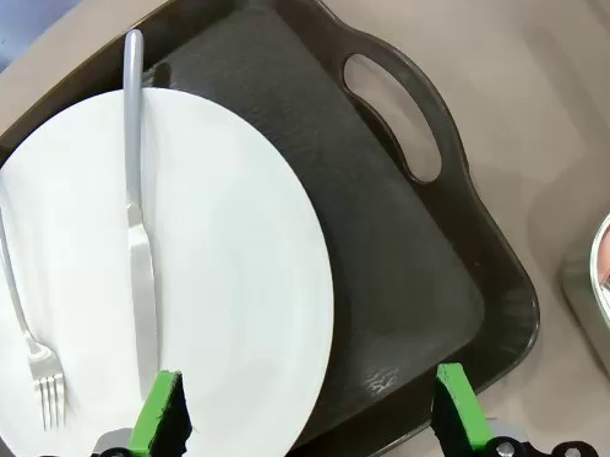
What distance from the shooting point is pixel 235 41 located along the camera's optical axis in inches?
10.67

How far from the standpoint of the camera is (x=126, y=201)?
243 millimetres

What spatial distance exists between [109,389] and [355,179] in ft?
0.610

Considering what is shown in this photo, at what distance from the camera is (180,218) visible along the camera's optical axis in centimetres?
23.8

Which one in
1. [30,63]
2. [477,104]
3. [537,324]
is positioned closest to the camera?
[537,324]

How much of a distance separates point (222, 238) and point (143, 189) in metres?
0.057

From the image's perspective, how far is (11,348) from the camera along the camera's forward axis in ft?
0.779

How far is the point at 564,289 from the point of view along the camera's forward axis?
0.224 m

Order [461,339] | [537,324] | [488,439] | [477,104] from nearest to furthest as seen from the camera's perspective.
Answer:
1. [488,439]
2. [537,324]
3. [461,339]
4. [477,104]

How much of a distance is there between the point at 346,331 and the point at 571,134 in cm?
18.3

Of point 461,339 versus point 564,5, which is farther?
point 564,5

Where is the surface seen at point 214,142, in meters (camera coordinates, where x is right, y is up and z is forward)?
(-0.049, 0.047, 0.235)

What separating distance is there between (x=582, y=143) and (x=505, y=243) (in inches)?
3.80

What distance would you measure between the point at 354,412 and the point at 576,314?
13.8 centimetres

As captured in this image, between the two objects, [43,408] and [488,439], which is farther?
[43,408]

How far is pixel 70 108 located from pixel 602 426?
14.92 inches

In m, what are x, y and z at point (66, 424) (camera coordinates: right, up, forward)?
(-0.146, -0.118, 0.226)

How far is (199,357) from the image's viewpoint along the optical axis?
225 mm

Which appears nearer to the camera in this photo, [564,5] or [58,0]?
[564,5]

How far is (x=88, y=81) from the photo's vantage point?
258mm

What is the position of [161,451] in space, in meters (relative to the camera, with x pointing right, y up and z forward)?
(-0.038, -0.058, 0.103)

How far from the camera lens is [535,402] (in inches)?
8.42

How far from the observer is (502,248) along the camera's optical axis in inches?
8.27
